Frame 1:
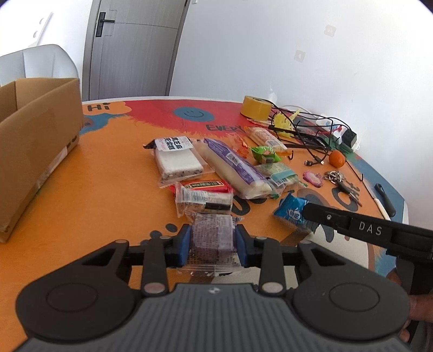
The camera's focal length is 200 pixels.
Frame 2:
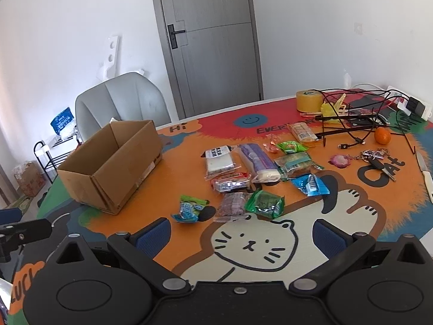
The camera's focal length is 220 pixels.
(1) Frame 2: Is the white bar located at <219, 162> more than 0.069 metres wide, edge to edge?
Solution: No.
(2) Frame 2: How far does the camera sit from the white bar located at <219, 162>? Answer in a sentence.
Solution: The distance from the camera to the white bar located at <219, 162> is 0.437 metres.
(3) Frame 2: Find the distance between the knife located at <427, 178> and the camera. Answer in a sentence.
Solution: From where the picture was taken, the knife located at <427, 178> is about 0.334 metres away.
